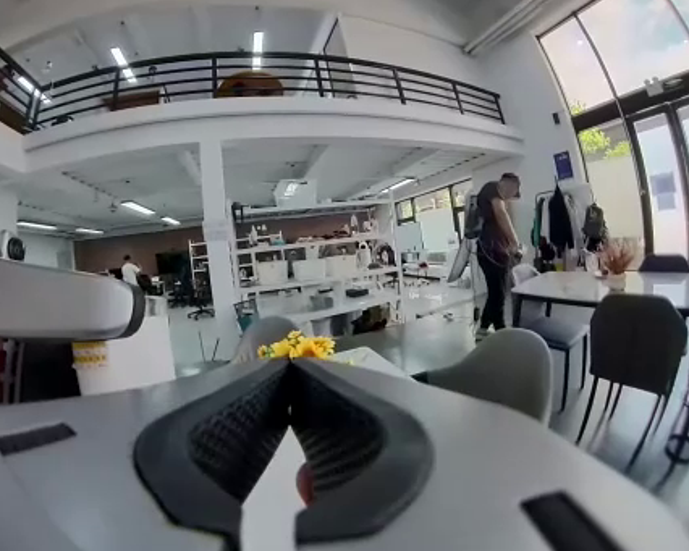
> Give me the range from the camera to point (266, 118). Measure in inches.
Approximately 88 in.
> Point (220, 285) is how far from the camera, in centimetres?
Approximately 224 cm.
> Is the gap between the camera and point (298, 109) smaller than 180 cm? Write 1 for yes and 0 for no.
0
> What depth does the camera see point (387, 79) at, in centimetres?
Approximately 308 cm.
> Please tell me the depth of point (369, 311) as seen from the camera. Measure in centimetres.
Approximately 331 cm.
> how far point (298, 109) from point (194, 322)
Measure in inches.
Approximately 185 in.
